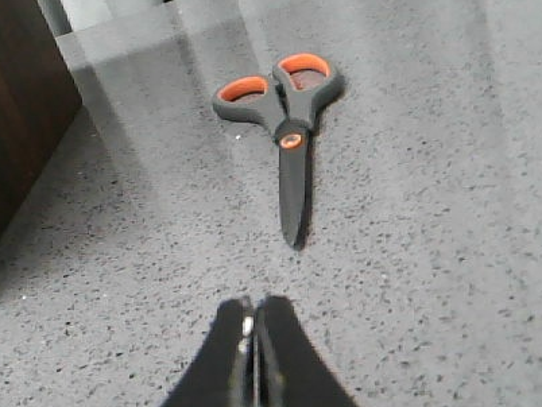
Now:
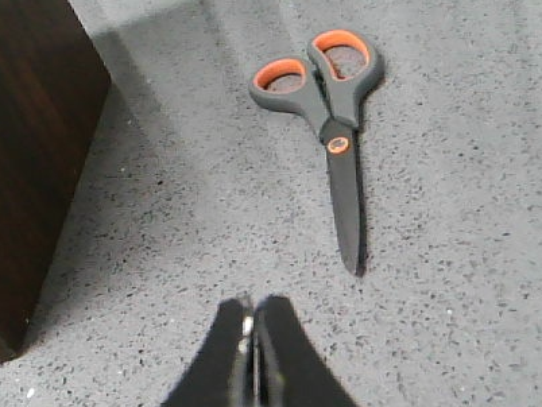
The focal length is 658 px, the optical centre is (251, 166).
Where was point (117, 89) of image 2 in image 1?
[87, 110]
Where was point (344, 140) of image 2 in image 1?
[297, 137]
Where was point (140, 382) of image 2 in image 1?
[63, 349]
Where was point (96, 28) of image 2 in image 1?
[76, 65]
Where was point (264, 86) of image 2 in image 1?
[227, 100]
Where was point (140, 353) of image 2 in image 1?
[67, 325]
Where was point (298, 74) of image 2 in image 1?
[261, 91]
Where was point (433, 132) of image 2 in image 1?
[384, 132]
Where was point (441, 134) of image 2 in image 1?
[392, 133]
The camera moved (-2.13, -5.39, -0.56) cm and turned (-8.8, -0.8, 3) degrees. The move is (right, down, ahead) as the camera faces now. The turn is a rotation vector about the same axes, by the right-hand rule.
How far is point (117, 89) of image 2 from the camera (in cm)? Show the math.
Match in image 1: (87, 110)
Lens distortion: small
Without the rotation = (87, 110) rotated by (8.8, 0.8, -3) degrees = (87, 15)
Disparity in y = 15 - 89 = -74 px
Pixels from centre = 15 - 166 = -151 px
Depth = (focal length * move down - pixels from centre * move ahead) / disparity = (658 * (-5.39) - (-151) * (-0.56)) / (-74) = (-3546.62 - 84.56) / (-74) = -3631.18 / (-74) = 49.1 cm
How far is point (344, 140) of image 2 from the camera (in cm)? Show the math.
Match in image 1: (297, 137)
Lens distortion: small
Without the rotation = (297, 137) rotated by (8.8, 0.8, -3) degrees = (303, 32)
Disparity in y = 32 - 140 = -108 px
Pixels from centre = 32 - 166 = -134 px
Depth = (focal length * move down - pixels from centre * move ahead) / disparity = (658 * (-5.39) - (-134) * (-0.56)) / (-108) = (-3546.62 - 75.04) / (-108) = -3621.66 / (-108) = 33.5 cm
